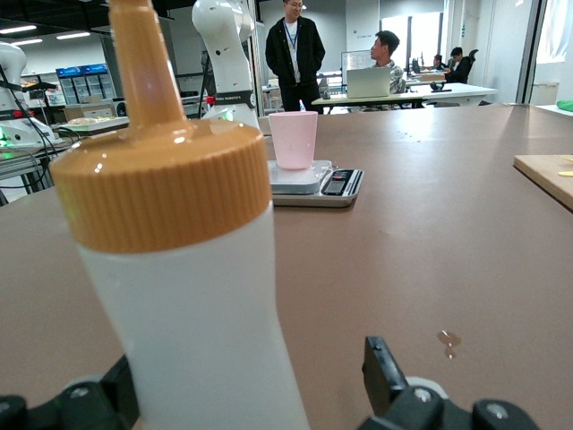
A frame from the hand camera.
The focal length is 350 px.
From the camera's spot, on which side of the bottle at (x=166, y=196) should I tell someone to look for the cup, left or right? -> Right.
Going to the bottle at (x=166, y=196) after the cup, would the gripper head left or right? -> Left.
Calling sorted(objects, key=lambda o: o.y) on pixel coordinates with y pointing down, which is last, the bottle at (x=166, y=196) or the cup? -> The bottle.
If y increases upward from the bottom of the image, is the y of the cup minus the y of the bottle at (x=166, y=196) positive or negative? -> Positive.
